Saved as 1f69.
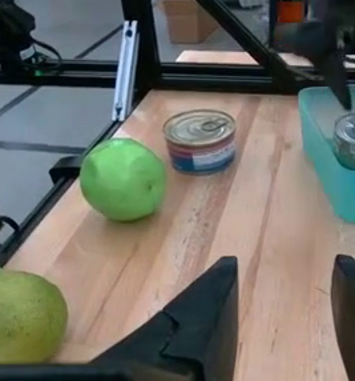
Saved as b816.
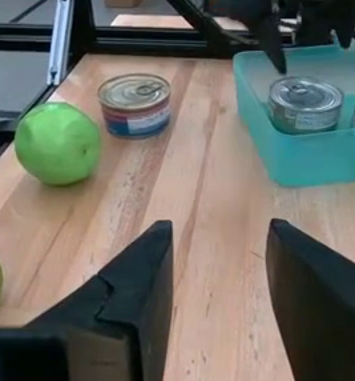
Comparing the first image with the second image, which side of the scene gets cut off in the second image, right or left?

Left

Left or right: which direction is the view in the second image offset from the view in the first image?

Right

